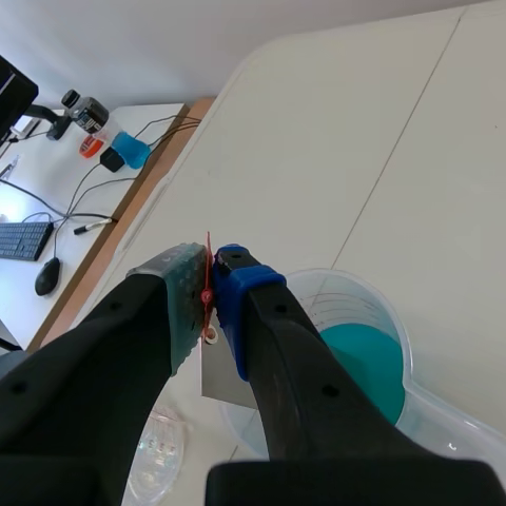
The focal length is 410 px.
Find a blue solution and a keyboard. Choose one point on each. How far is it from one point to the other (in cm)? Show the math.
Blue solution: at (133, 150), depth ≈ 99.1 cm
Keyboard: at (14, 241), depth ≈ 120.4 cm
Gap in the image plane ≈ 46.7 cm
Depth gap = 120.4 − 99.1 = 21.3 cm
Total distance = √(gap in the image plane² + depth gap²) = √(46.7² + 21.3²) = 51.3 cm
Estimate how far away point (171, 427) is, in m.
0.32
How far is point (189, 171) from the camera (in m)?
0.48
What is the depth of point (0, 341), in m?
1.31
